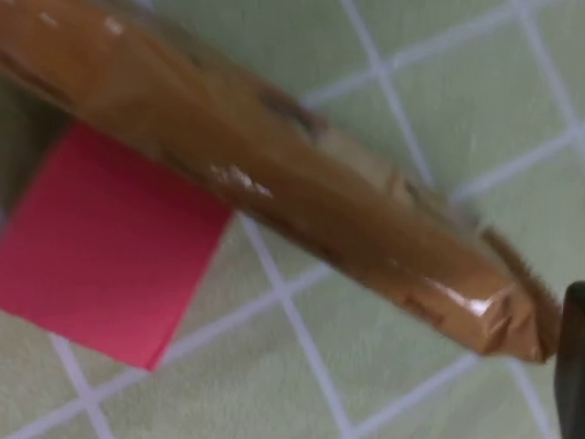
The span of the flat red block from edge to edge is 3.4 cm.
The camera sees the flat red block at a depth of 13.8 cm.
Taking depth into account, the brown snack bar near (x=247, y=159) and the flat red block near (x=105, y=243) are 2.9 cm apart.
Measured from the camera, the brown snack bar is 13.6 cm away.
